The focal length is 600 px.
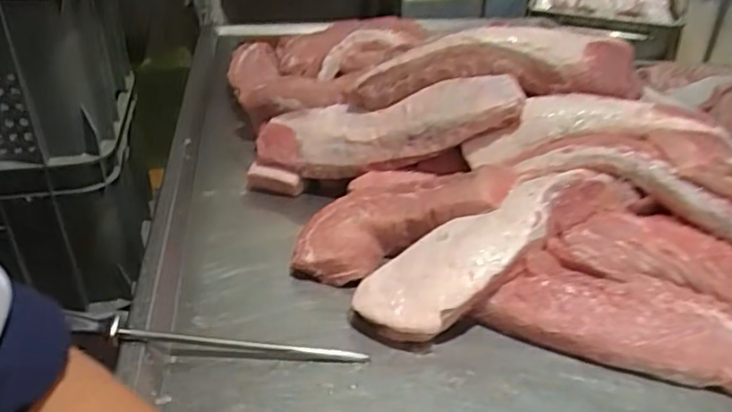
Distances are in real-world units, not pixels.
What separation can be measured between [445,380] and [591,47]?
24.89 inches

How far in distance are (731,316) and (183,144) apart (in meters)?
0.94

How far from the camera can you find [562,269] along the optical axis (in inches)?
31.16

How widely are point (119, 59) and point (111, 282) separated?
0.34 m

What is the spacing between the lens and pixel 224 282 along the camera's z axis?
2.838 ft

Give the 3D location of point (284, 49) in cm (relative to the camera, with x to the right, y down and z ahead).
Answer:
(-23.0, -43.9, 169.4)

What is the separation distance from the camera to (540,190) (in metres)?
0.84

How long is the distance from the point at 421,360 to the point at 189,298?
1.075ft

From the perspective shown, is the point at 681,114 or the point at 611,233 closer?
the point at 611,233

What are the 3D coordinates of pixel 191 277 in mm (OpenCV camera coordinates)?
(-255, 104, 882)

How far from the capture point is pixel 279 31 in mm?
1844

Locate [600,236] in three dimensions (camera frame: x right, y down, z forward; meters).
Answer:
(0.311, 0.040, 0.798)

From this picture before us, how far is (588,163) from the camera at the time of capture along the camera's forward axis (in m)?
0.87

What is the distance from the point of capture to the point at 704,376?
0.70 m

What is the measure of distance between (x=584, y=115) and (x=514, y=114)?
0.11 m

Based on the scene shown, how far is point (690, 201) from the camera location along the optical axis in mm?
824

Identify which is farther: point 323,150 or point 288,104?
point 288,104

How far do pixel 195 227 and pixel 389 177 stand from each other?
33.0 centimetres

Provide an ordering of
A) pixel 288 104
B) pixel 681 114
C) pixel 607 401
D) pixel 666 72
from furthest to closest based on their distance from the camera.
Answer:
1. pixel 666 72
2. pixel 288 104
3. pixel 681 114
4. pixel 607 401

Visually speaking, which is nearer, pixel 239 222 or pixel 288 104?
pixel 239 222

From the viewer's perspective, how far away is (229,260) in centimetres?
90.2

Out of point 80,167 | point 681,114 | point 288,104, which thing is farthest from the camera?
point 288,104

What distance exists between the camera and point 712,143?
33.50 inches
